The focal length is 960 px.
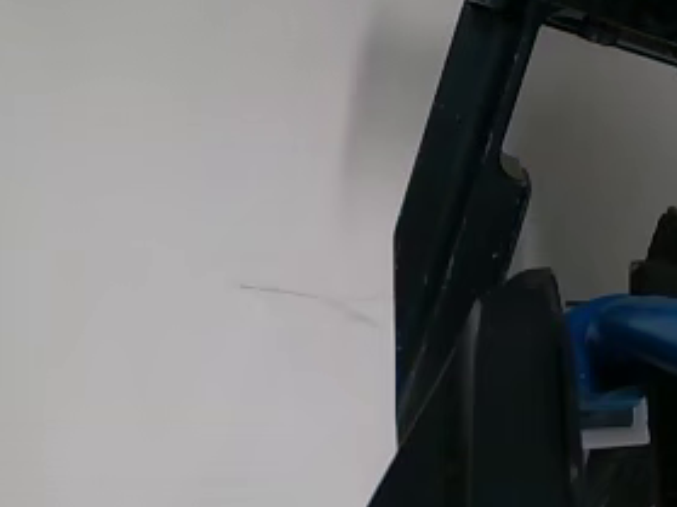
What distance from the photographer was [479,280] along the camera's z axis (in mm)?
117

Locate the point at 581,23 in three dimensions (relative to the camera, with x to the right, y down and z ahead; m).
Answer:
(0.029, -0.028, 0.113)

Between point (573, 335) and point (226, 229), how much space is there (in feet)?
0.326

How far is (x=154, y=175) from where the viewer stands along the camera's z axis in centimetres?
17.7

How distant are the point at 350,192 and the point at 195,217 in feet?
0.090

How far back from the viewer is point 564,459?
66 millimetres

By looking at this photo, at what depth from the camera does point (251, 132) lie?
181 millimetres

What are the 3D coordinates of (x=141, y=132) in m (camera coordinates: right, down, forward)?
(-0.035, -0.022, 0.181)

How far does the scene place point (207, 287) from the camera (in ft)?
0.553

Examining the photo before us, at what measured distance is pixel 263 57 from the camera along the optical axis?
0.616 feet

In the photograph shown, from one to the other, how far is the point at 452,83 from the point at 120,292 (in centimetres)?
7.7

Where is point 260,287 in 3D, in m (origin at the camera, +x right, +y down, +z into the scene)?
(-0.013, 0.006, 0.169)

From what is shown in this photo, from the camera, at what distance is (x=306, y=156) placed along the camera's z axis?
0.179 metres

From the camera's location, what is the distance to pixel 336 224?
174mm

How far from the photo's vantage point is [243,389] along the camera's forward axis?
0.529ft

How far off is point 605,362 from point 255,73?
0.396 feet
